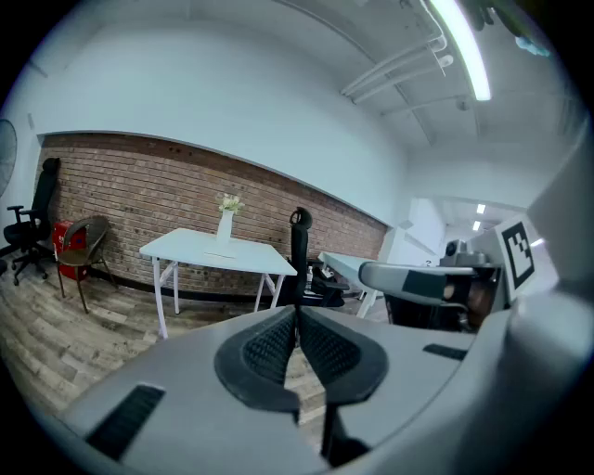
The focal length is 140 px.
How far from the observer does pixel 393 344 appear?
0.162 feet

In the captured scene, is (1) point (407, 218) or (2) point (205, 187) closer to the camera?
(2) point (205, 187)

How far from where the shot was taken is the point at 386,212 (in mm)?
2069

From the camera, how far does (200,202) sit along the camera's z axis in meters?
1.088

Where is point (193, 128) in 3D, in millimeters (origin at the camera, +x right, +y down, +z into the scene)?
(-839, -882, 808)

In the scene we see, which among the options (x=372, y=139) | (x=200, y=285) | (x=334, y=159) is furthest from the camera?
(x=372, y=139)

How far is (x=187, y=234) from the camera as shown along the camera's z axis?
0.860 meters

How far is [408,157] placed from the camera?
214.1 centimetres

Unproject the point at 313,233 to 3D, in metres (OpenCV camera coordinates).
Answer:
(0.196, -0.042, 1.673)

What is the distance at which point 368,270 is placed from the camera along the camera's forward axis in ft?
0.369

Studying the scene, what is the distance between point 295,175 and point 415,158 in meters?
2.614

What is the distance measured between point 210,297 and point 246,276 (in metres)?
0.455

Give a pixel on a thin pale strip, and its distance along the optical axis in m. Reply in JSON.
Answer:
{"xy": [220, 254], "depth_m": 0.671}

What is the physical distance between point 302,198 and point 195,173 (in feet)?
3.555

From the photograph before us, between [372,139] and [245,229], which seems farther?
[372,139]

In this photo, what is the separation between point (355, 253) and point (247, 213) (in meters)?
1.694

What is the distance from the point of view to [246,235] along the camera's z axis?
1.332 m

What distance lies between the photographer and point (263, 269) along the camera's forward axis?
27.56 inches
